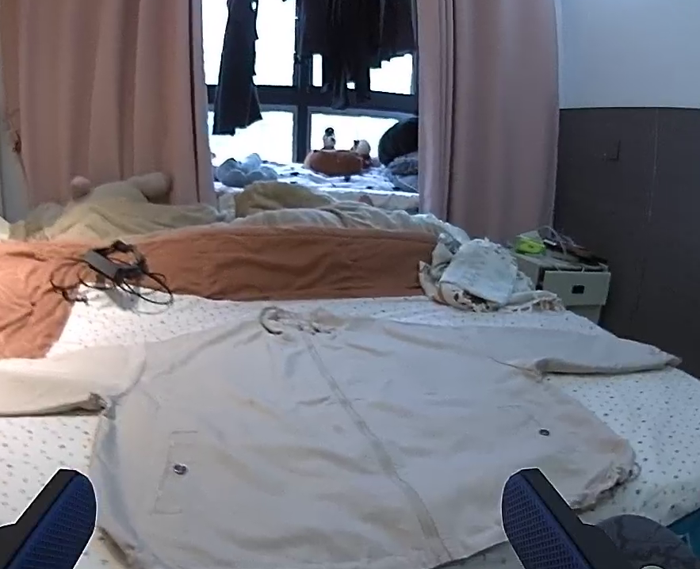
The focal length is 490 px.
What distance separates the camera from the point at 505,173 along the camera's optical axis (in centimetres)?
225.6

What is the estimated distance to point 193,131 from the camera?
184.6 cm

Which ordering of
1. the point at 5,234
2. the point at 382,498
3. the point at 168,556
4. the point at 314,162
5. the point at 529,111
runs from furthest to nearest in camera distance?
the point at 314,162 > the point at 529,111 > the point at 5,234 > the point at 382,498 > the point at 168,556

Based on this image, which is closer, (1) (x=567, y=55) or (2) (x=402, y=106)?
(1) (x=567, y=55)

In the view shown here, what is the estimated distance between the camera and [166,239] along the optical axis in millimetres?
1247

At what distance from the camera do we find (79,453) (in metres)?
0.51

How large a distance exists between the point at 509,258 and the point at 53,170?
1811mm

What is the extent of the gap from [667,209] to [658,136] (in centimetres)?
31.7

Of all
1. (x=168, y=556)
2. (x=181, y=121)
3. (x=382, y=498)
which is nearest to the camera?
(x=168, y=556)

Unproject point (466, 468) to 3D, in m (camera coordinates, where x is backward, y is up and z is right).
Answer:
(-0.529, -0.211, 0.140)

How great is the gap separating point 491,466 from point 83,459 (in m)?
0.49

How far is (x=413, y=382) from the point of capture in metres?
0.78

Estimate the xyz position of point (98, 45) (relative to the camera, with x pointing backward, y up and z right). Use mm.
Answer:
(-1648, 1022, -996)

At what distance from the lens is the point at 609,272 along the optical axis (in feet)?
6.55

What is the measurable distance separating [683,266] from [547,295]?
902 millimetres

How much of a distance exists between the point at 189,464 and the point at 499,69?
220.6cm

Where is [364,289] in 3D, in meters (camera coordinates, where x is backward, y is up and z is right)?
(-1.331, -0.014, 0.039)

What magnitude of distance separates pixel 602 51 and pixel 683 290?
3.937 feet

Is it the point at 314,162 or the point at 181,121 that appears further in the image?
the point at 314,162

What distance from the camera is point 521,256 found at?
208.6 centimetres

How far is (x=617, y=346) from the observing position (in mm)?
991

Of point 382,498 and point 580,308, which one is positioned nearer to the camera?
point 382,498

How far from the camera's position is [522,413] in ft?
2.23
